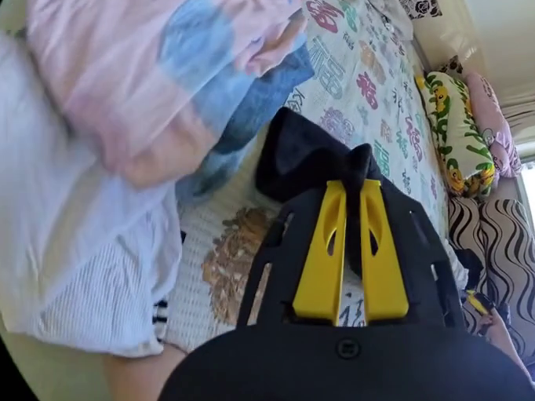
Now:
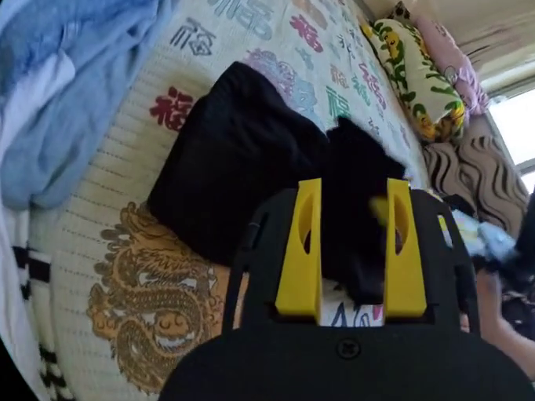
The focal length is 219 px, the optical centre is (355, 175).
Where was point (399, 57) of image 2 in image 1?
[444, 112]
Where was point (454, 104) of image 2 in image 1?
[485, 165]
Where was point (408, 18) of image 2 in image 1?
[460, 73]
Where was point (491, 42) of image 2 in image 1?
[533, 108]
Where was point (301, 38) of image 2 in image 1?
[363, 96]
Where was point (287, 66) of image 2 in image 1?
[349, 123]
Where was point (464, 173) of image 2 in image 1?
[482, 230]
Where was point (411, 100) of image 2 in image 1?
[447, 153]
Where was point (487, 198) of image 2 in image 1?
[498, 258]
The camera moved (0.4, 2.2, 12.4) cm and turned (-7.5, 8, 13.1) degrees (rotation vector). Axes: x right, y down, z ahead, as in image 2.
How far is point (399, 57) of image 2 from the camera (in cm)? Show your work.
In image 1: (444, 112)
Lens distortion: too large to triangulate
Estimated depth: about 116.4 cm
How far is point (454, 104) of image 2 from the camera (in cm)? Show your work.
In image 1: (485, 165)
Lens distortion: too large to triangulate
Estimated depth: about 107.4 cm
